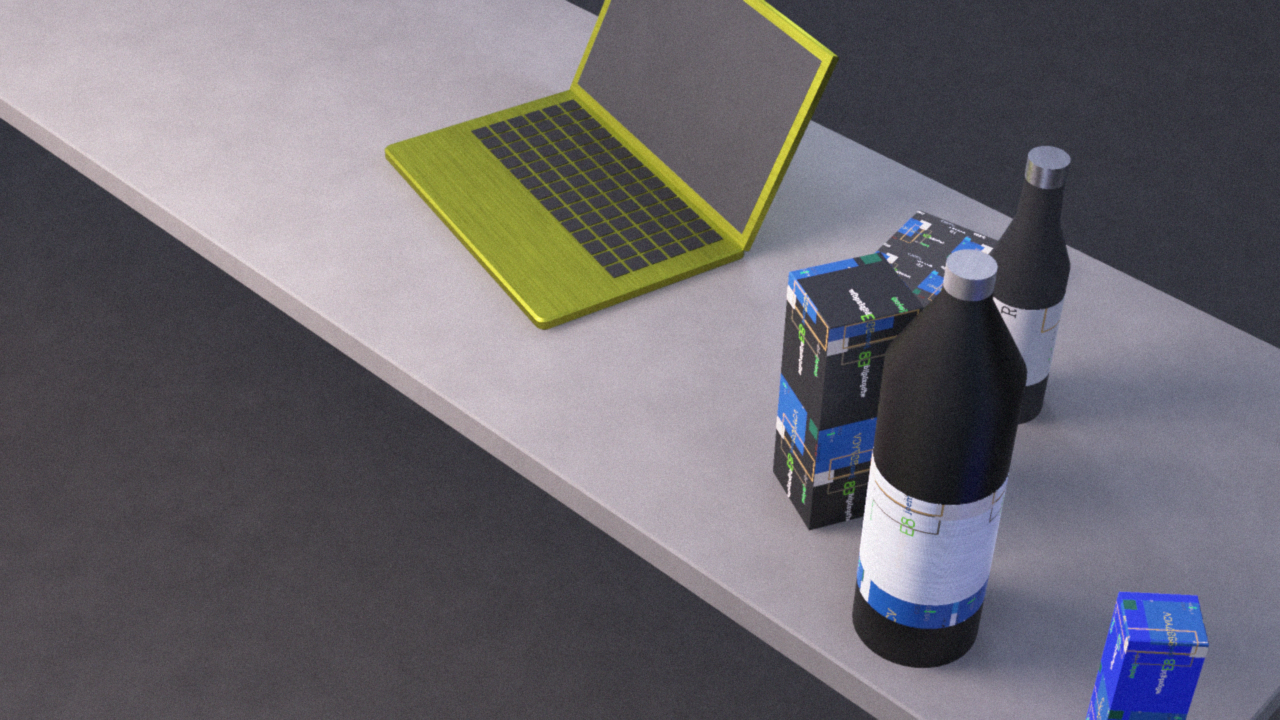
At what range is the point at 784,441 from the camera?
137.6 centimetres

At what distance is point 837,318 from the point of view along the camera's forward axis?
4.109ft

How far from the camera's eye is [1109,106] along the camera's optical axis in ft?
10.029

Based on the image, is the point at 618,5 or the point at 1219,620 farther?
the point at 618,5

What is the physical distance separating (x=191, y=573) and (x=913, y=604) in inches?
48.47

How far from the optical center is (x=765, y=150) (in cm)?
159.5

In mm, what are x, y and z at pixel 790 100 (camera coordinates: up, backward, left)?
(220, -1574, -127)

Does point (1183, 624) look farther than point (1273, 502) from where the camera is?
No

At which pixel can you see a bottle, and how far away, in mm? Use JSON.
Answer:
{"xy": [1035, 271], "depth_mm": 1368}

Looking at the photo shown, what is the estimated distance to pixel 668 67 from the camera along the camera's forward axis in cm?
169.7

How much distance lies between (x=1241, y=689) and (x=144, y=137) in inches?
43.14

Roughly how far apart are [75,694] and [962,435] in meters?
1.303

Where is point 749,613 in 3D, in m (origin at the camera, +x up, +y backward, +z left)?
(-0.180, -1.318, -0.078)

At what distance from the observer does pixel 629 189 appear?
167.9cm

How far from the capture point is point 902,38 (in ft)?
10.553

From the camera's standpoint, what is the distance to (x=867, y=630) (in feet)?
4.178

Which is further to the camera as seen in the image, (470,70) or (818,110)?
(818,110)

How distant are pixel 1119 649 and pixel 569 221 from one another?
709mm
